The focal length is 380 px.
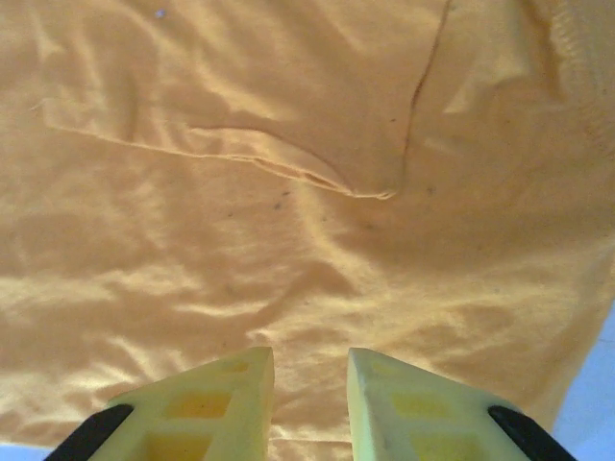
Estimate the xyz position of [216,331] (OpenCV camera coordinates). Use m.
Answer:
(-0.043, 0.049, 0.182)

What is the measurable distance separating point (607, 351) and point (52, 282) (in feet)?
0.850

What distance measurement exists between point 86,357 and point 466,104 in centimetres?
22.0

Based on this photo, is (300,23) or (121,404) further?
(300,23)

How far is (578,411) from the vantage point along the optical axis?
6.23 inches

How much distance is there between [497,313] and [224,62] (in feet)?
0.515

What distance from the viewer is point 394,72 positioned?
149 mm

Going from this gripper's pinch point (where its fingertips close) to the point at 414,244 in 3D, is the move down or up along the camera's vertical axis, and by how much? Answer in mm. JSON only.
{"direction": "up", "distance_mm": 28}

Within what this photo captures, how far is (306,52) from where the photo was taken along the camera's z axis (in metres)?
0.154

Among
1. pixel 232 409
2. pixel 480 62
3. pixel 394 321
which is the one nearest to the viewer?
pixel 232 409

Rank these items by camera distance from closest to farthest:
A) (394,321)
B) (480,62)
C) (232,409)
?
(232,409)
(480,62)
(394,321)

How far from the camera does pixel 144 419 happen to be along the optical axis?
6.0 cm

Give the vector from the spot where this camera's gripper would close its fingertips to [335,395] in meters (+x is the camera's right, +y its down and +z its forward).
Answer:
(0.013, 0.044, 0.083)

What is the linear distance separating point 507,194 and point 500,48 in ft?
0.182

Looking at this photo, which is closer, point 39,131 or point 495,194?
point 495,194

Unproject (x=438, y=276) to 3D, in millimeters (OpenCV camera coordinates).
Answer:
(56, 19, 159)

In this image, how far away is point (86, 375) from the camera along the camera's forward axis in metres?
0.200

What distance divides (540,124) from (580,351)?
0.094 metres

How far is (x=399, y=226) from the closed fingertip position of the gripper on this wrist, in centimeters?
8.3

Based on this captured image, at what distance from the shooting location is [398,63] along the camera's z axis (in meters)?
0.148

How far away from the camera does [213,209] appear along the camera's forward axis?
172 millimetres

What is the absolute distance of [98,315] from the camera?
0.192 meters

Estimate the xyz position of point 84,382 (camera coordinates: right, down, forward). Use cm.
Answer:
(-11.9, 8.2, 20.1)

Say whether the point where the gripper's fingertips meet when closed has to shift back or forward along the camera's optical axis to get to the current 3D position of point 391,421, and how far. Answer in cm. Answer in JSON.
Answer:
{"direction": "back", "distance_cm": 3.3}

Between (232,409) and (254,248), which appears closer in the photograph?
(232,409)

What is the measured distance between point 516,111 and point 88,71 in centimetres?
18.5

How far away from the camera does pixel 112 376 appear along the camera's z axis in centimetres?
19.6
